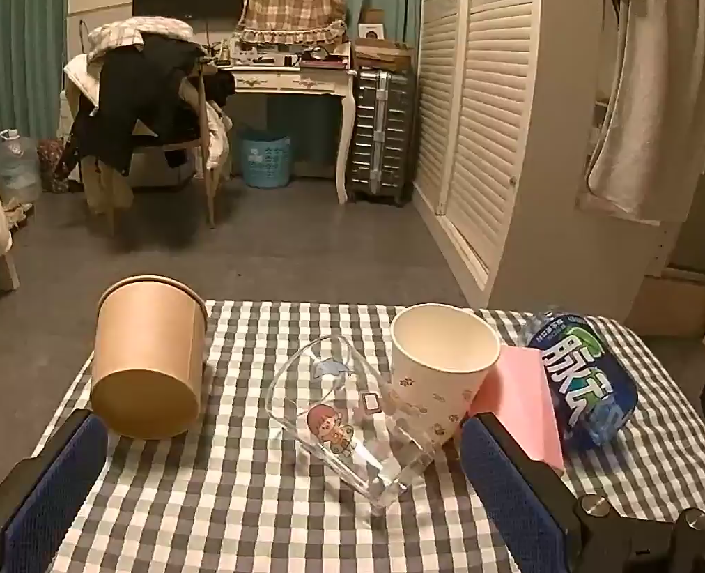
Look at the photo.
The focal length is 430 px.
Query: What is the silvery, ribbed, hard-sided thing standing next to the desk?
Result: It is a suitcase.
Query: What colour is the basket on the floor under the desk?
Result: Light blue
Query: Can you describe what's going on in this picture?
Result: A two-jawed gripper reaches over a checkered cloth holding several containers, including paper cups, a transparent container and a drink bottle. Behind it is a lived-in room with a chair piled with clothes, a desk and louvered doors. A hard-shell suitcase stands beside the desk.
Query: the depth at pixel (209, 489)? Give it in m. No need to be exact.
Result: Pixel (209, 489) appears at a camera distance of 0.2 metres.
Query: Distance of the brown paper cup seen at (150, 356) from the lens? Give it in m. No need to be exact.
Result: As far as I can tell, the brown paper cup seen at (150, 356) is 0.2 metres from the camera.
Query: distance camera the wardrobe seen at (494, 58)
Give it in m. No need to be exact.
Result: In this image, the depth of the wardrobe seen at (494, 58) is roughly 1.3 metres.
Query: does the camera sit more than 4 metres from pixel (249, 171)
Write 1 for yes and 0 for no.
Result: 0
